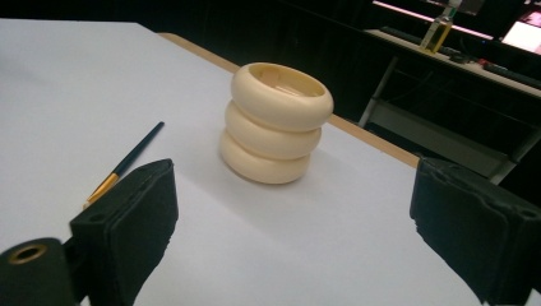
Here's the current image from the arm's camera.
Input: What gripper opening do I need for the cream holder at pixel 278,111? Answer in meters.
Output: 0.096 meters
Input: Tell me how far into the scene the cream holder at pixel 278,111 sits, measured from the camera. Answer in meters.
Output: 0.238 meters
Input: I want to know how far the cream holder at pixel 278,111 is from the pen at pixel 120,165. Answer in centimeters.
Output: 14.9 centimeters
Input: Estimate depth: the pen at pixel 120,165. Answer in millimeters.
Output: 247 millimeters
